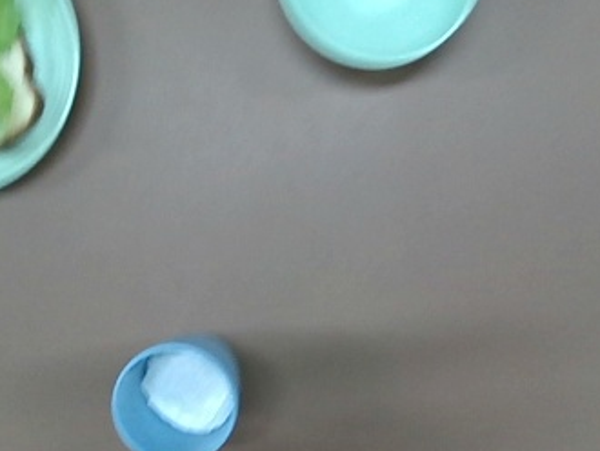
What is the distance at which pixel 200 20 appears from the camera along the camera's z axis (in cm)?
53.2

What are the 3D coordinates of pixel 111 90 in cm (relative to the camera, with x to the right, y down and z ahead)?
(-13.9, -9.9, 53.4)

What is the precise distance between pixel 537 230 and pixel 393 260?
112 mm

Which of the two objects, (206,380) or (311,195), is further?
(311,195)

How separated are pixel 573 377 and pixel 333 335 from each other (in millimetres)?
191

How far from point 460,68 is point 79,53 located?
0.274 m

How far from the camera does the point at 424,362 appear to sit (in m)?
0.539

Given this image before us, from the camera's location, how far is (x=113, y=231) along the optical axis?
0.538 m

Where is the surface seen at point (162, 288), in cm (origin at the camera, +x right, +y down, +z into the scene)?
(-10.5, 4.9, 53.9)

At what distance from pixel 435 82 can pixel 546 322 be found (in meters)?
0.201

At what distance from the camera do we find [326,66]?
532 mm

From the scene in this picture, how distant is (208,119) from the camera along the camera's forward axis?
0.535 meters

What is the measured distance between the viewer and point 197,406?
494 mm

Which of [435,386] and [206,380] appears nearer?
[206,380]

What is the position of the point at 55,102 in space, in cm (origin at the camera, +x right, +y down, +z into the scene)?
(-17.8, -8.8, 52.6)

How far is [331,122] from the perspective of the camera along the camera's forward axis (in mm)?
534

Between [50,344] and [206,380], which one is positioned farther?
[50,344]

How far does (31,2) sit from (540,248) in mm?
414

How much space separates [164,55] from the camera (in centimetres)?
53.3

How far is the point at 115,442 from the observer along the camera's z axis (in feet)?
1.784

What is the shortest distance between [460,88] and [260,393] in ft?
0.906
